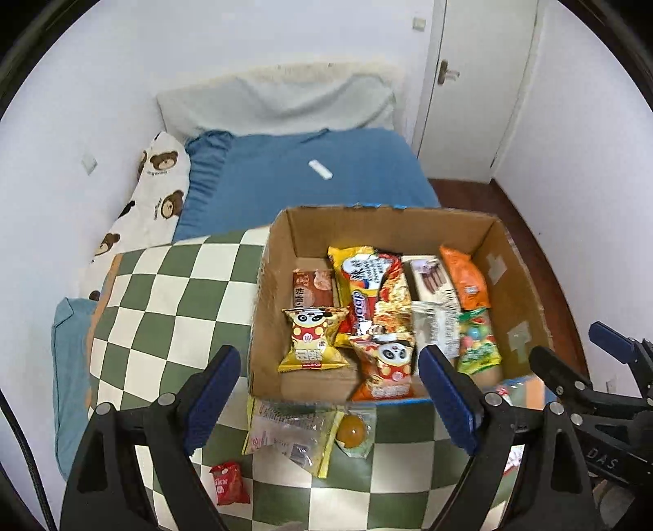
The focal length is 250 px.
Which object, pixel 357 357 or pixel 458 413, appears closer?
pixel 458 413

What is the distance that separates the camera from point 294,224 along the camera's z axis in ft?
1.17

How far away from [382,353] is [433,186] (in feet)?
6.21

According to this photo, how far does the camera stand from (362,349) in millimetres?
272

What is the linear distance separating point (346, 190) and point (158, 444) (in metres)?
1.08

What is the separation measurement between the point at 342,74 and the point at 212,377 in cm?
155.8

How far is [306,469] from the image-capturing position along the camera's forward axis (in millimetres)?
225

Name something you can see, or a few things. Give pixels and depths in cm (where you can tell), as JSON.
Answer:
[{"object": "white door", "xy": [478, 82]}, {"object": "noodle pack", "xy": [372, 282], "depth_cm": 33.8}, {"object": "blue sheet", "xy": [310, 180], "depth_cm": 108.5}, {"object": "bear-print pillow", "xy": [159, 192], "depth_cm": 94.4}, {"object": "green-and-white checked cloth", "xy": [163, 294], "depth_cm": 36.9}, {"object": "yellow ball", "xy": [352, 431], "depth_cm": 26.0}]

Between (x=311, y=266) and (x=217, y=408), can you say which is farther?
(x=311, y=266)

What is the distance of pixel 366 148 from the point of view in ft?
4.04

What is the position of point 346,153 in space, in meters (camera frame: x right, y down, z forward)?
(0.097, -0.637, 1.203)

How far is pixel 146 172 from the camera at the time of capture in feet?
3.08

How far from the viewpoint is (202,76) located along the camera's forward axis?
3.214 feet

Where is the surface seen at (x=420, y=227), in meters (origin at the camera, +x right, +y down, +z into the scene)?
(0.138, -0.073, 0.353)

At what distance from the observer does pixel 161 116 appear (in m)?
1.09

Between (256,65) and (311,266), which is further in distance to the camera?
(256,65)

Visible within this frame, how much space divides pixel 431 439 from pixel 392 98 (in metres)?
1.62

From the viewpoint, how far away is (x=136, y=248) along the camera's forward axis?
2.656ft
